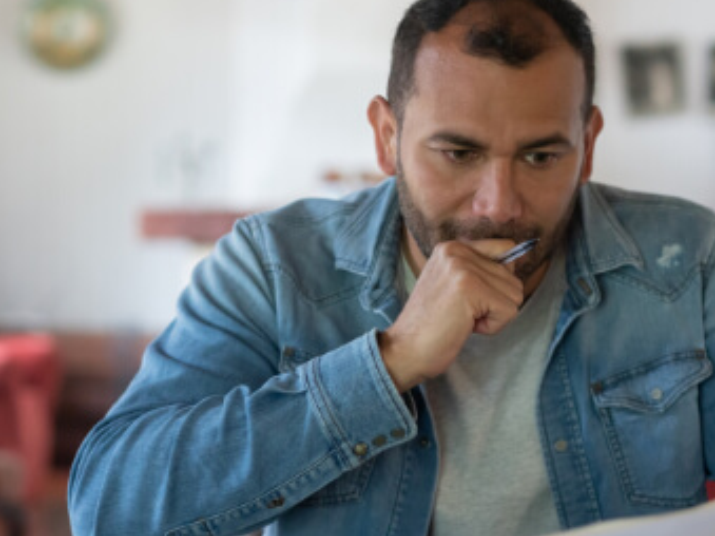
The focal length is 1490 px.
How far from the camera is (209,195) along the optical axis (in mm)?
6652

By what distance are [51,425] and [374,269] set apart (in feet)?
15.9

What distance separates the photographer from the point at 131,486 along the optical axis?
4.18 feet

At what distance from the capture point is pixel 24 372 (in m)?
5.17

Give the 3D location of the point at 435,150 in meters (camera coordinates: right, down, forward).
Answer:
(0.07, -0.11, 1.35)

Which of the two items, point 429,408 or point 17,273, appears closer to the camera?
point 429,408

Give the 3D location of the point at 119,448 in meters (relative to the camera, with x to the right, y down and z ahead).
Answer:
(-0.21, 0.16, 1.29)

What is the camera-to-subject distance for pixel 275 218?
1471 mm

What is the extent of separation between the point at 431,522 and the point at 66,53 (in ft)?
18.2

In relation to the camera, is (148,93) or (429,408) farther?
(148,93)

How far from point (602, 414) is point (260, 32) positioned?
543 cm

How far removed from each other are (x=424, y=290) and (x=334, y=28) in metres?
5.52

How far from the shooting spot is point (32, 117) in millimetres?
6651

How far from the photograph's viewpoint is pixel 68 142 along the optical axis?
667 cm

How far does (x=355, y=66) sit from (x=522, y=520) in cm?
545

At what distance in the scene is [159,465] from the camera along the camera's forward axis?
1.26 metres

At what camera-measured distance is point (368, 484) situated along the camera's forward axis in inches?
52.4

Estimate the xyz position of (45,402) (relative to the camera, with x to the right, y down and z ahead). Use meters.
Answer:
(-1.12, 0.48, 5.35)

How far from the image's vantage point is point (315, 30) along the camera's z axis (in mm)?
6683

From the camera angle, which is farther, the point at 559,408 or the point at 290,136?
the point at 290,136

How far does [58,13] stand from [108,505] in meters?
5.58
